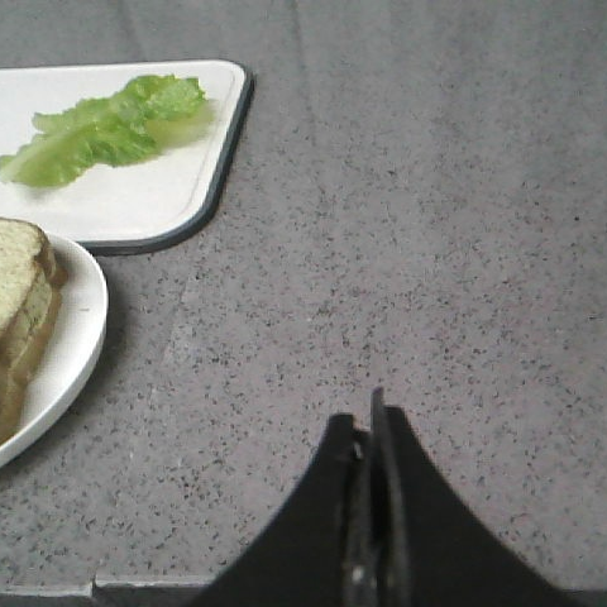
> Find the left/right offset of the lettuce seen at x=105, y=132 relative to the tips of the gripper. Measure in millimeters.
Left 186 millimeters
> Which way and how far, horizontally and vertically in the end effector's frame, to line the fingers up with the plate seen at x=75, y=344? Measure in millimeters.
Left 153 millimeters; down 73 millimeters
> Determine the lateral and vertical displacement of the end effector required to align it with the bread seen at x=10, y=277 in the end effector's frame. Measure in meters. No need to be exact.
Left 0.18 meters; down 0.04 meters
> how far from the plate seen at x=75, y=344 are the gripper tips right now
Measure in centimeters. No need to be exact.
26 centimeters
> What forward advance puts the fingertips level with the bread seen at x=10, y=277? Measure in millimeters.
207 millimeters
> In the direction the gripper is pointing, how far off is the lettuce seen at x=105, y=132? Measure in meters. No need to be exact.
0.36 meters
